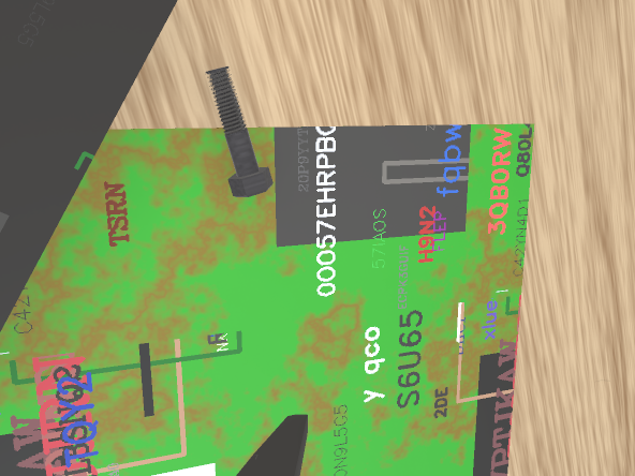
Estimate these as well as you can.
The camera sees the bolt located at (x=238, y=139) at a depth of 20.7 cm.
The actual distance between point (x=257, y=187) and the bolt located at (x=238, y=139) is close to 1.7 cm.
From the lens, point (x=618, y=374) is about 29.8 cm away.
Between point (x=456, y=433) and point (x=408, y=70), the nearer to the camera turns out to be point (x=408, y=70).
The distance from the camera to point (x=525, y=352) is 27.7 cm.
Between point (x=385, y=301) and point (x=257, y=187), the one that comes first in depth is point (x=257, y=187).
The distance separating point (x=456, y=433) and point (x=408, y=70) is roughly 15.8 cm.
